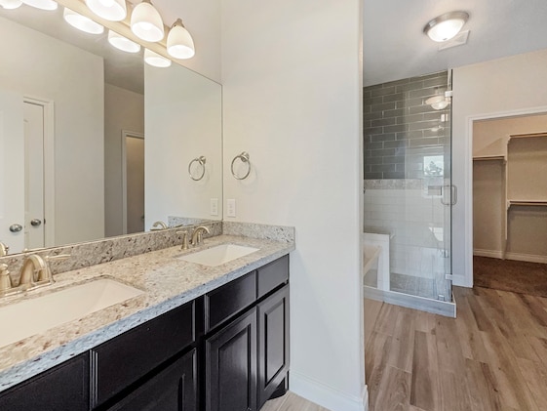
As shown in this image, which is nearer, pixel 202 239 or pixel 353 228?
pixel 353 228

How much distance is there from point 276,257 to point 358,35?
129 centimetres

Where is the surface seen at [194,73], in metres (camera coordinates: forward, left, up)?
(1.73, 0.55, 0.91)

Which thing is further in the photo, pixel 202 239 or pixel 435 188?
pixel 435 188

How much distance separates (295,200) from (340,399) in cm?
115

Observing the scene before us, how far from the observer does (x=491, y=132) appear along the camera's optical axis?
4289 mm

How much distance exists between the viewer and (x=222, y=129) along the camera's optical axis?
1903mm

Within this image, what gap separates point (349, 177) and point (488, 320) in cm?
227

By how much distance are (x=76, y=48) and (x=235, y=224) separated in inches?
51.6

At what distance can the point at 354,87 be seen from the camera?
4.60 ft

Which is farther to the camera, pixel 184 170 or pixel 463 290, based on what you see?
pixel 463 290

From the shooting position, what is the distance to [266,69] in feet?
5.52

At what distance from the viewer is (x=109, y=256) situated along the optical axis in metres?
1.26

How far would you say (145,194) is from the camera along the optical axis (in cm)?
155

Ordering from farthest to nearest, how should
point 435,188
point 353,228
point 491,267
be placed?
point 491,267 → point 435,188 → point 353,228

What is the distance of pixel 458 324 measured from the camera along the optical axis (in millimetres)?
2478

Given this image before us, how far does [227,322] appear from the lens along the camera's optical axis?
3.74ft

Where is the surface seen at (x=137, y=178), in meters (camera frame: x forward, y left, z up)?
(1.50, 0.81, 0.16)

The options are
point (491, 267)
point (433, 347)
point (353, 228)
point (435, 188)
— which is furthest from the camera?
point (491, 267)

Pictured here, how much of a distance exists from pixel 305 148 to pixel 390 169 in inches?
75.5

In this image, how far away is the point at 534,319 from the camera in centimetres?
255

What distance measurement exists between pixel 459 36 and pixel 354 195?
2048 mm

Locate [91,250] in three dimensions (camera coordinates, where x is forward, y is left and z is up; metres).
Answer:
(1.19, 0.85, -0.21)
